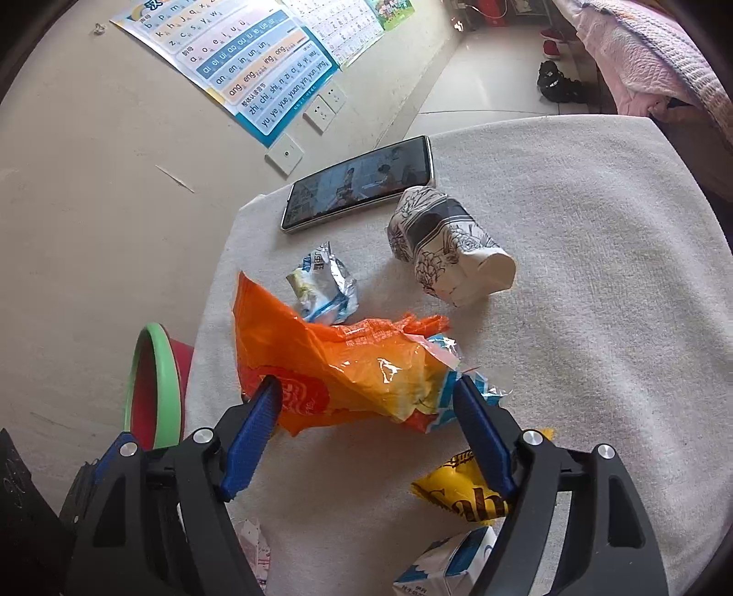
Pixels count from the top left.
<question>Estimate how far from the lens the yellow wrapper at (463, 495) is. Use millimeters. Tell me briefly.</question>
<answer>I'd say 96 mm.</answer>
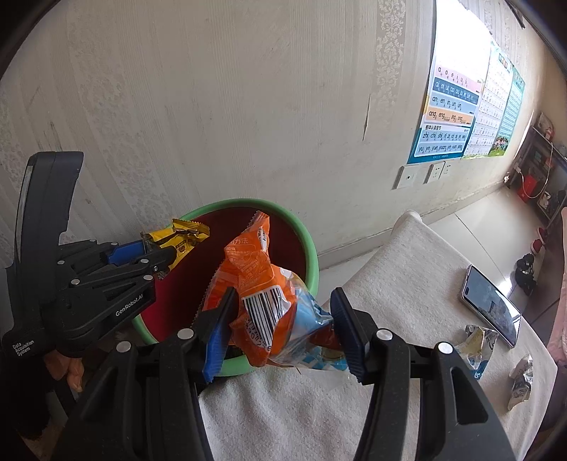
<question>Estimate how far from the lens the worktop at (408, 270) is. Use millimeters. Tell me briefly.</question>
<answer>I'd say 268 mm.</answer>
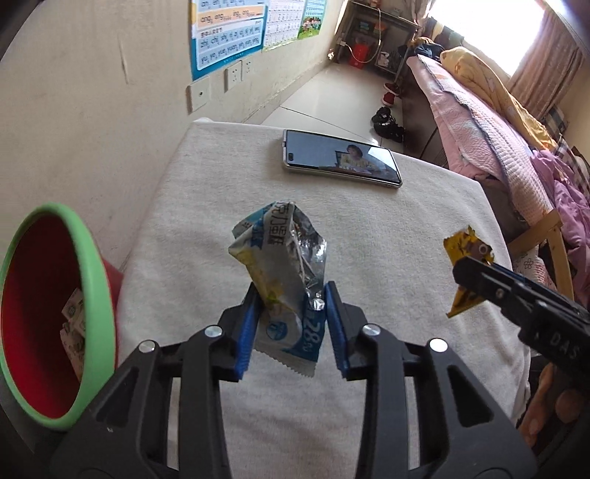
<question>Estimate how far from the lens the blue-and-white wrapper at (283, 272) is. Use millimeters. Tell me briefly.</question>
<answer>I'd say 103 mm.</answer>
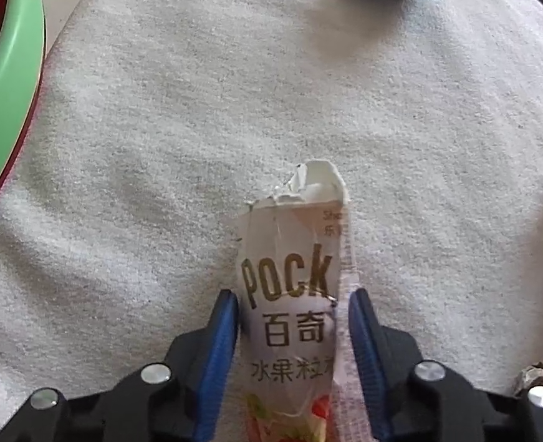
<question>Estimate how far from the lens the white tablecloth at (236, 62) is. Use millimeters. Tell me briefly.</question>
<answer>I'd say 180 mm.</answer>
